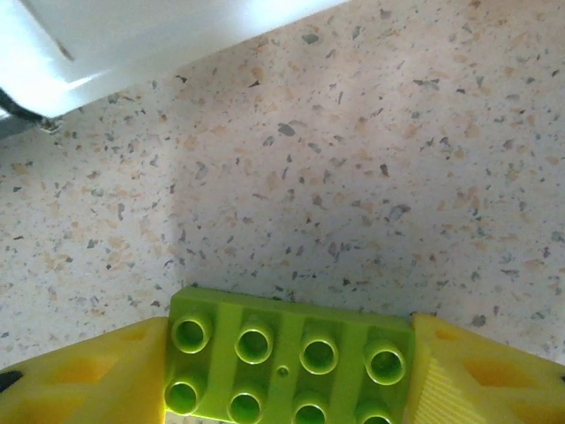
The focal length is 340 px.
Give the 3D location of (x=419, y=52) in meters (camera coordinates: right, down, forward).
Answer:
(0.038, -0.043, 0.093)

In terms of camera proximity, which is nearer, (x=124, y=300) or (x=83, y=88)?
(x=83, y=88)

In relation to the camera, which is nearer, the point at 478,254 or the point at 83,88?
the point at 83,88

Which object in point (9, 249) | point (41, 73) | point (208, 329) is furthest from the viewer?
point (9, 249)

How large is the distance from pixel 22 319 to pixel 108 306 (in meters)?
0.029

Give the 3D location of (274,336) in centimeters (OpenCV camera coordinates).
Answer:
(-0.2, 3.1, 8.6)

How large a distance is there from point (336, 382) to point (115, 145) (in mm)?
90

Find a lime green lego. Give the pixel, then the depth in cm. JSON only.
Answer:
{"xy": [282, 336], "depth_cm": 8.6}

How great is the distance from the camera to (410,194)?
9.4 cm

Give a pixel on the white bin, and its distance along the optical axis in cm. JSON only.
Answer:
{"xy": [132, 35], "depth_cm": 6.2}

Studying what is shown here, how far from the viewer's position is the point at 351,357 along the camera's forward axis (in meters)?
0.084

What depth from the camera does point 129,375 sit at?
0.065m

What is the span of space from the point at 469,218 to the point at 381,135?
3.3 cm

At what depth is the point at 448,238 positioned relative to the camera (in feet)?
0.306

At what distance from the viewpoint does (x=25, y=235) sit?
105 mm

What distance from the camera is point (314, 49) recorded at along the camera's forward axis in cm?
9.6

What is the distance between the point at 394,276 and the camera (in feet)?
0.311

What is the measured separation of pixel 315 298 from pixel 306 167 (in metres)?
0.037

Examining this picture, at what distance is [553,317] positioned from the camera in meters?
0.091
